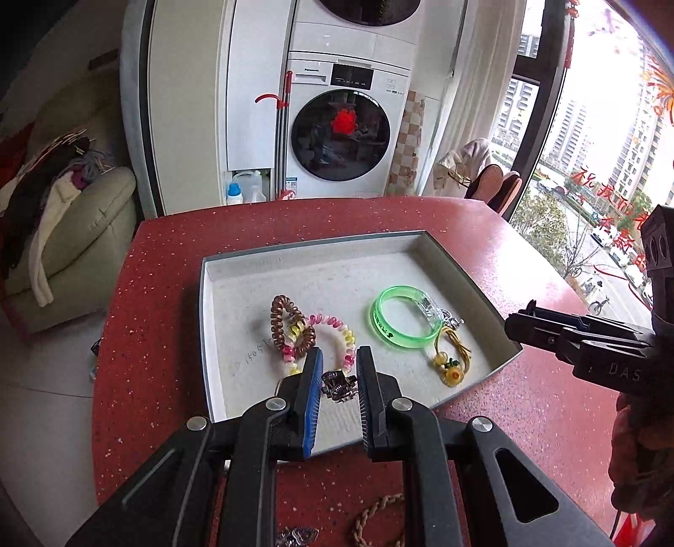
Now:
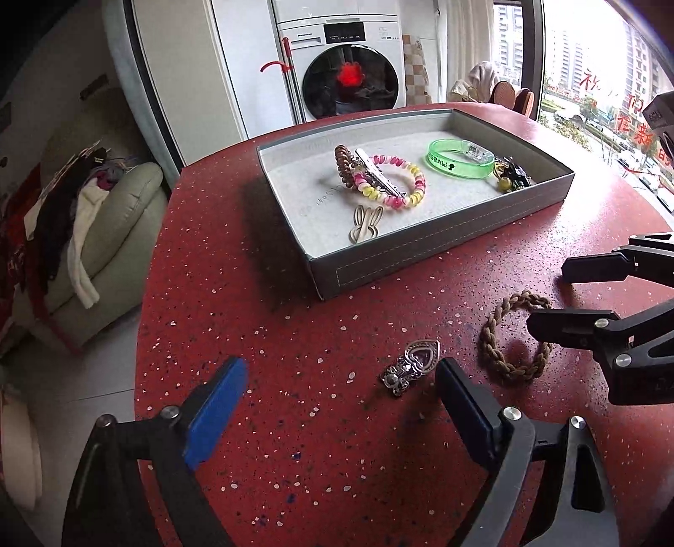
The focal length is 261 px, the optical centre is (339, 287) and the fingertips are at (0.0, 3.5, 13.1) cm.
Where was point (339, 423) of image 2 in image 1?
out of view
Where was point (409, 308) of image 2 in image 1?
[302, 493]
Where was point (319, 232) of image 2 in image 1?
[240, 405]
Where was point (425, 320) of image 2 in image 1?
[312, 505]
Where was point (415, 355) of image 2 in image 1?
[297, 531]
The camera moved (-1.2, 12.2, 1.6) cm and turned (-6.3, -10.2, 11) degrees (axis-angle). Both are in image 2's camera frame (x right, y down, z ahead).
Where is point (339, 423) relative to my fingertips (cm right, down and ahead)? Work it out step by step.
In image 1: out of view, so can't triangulate
Depth ≈ 11.2 cm
Right of the camera ≈ 0.0 cm
Down from the camera ≈ 6.5 cm
Offset = (right, down, depth) - fingertips = (0.0, 6.5, 11.2) - (0.0, 3.5, 13.1) = (0.0, 3.0, -1.9) cm
Would the fingertips close on that exact spot? no
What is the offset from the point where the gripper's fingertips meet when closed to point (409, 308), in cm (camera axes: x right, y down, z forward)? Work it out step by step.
In image 1: (302, 493)
Lens distortion: too large to triangulate
Depth ≈ 14.5 cm
Right of the camera = (x - centre x) × depth / focal length = (409 - 339) × 14.5 / 261 = 3.9 cm
Down from the camera = (y - centre y) × depth / focal length = (308 - 287) × 14.5 / 261 = 1.2 cm
Offset = (right, down, depth) - fingertips = (3.9, 1.2, 14.5) - (0.0, 3.5, 13.1) = (3.9, -2.3, 1.4) cm
Would the fingertips close on that exact spot? no
